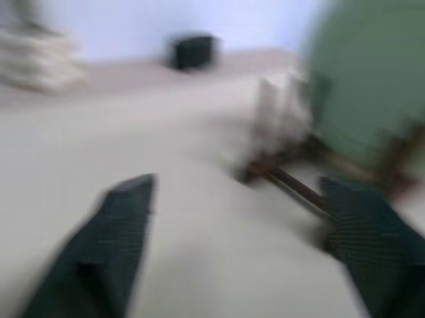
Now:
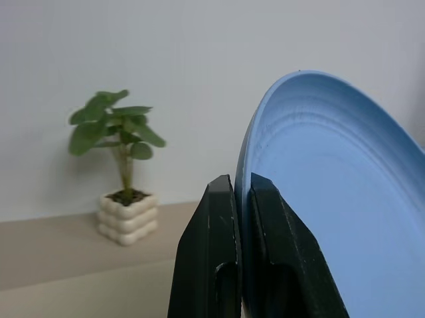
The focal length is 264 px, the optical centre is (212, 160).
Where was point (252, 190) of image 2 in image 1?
on the gripper
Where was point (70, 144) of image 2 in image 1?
out of view
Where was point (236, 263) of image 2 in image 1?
on the gripper
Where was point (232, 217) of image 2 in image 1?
on the gripper
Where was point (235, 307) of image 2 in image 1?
on the gripper
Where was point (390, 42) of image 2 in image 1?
out of view
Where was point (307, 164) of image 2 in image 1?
out of view
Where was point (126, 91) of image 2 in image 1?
out of view
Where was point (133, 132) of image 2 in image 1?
out of view
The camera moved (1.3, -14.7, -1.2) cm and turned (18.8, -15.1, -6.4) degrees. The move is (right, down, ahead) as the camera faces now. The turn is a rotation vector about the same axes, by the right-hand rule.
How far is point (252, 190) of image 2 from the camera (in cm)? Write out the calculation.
Match in image 1: it moves with the camera, so can't triangulate
Estimated depth ≈ 8.0 cm
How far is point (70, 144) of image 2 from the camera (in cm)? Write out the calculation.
Match in image 1: out of view, so can't triangulate
Estimated depth ≈ 41.8 cm
